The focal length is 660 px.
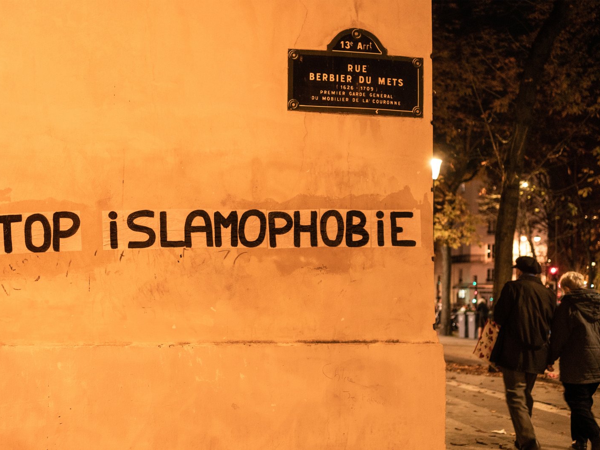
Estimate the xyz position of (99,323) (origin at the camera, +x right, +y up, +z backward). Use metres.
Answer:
(-1.28, -0.63, -4.19)

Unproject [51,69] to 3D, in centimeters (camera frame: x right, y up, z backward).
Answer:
(-162, 101, -427)

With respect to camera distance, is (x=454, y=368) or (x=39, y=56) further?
(x=454, y=368)

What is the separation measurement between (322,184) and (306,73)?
2.50 ft

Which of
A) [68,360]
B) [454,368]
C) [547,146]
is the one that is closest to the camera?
[68,360]

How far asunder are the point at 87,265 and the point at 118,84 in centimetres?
120

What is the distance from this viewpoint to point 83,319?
4.19 m

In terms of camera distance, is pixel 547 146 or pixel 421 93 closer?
pixel 421 93

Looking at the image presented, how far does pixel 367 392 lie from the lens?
432 cm

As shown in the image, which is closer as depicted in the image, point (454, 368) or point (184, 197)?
point (184, 197)

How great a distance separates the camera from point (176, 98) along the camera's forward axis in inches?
170

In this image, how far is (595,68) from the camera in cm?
1426

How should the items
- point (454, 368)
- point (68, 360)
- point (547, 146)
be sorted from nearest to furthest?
point (68, 360) → point (454, 368) → point (547, 146)

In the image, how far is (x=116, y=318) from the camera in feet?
13.8

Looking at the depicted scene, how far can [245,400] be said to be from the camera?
165 inches

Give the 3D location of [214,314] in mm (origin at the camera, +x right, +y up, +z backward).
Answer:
(-557, -582, -4280)

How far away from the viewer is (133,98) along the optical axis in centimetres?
431

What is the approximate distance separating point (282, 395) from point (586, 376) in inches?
133

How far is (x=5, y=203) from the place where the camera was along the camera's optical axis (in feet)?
13.8

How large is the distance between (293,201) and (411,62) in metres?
1.27

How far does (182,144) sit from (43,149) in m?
0.89

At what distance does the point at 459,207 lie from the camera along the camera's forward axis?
2303cm

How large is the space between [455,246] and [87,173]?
20.6 meters
